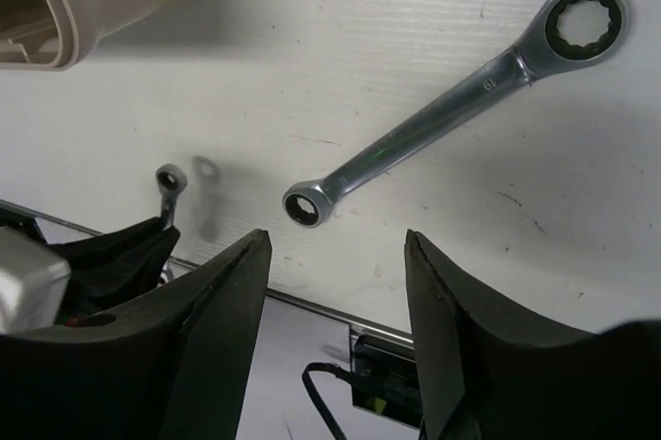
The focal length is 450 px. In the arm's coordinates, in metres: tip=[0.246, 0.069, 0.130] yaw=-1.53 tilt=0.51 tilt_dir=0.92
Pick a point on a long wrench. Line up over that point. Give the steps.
Long wrench: at (447, 114)
Spot straight below the gripper: (432, 112)
Error right in the image: about 0.008 m
Error up in the image: about 0.000 m
Image right, in the arm's axes = (cos(yaw), sin(yaw)) = (cos(-1.53), sin(-1.53)) = (0.041, -0.999)
Image up, in the arm's axes = (-sin(yaw), cos(yaw)) = (0.999, 0.041)
Move = error right * image right + error up * image up = 0.008 * (0.041, -0.999) + 0.000 * (0.999, 0.041) = (0.000, -0.008) m
New position = tip + move = (0.246, 0.069) + (0.000, -0.008) = (0.246, 0.061) m
Distance to move = sqrt(0.000^2 + (-0.008)^2) = 0.008 m
Lined up to begin with (within 0.02 m)? 0.008 < 0.02, so yes
